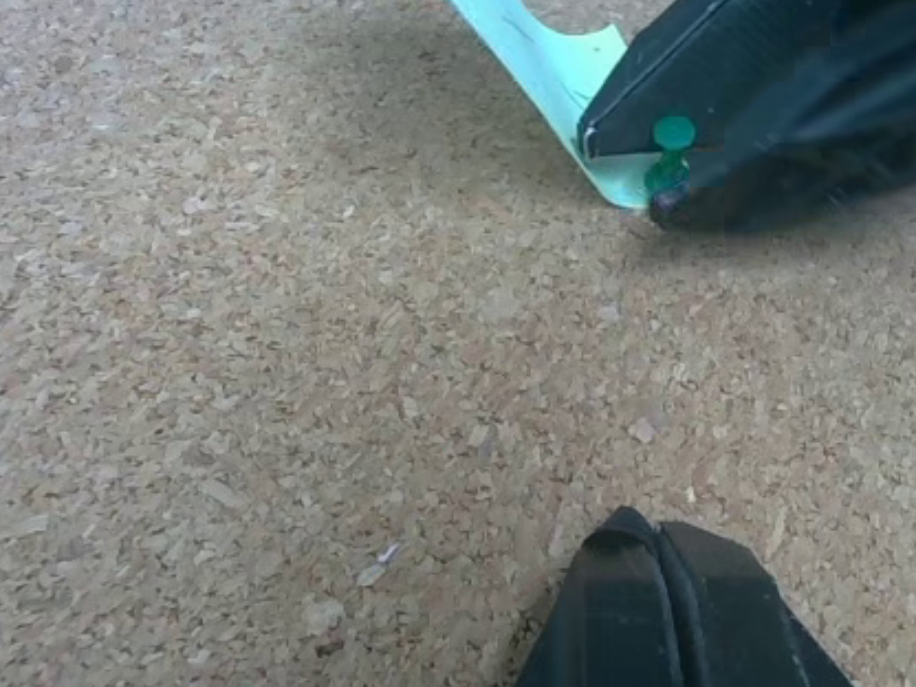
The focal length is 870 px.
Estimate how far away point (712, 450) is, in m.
0.117
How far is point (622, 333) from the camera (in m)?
0.125
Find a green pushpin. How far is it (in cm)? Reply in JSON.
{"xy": [674, 133], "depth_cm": 13.3}
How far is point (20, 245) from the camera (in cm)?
11.1
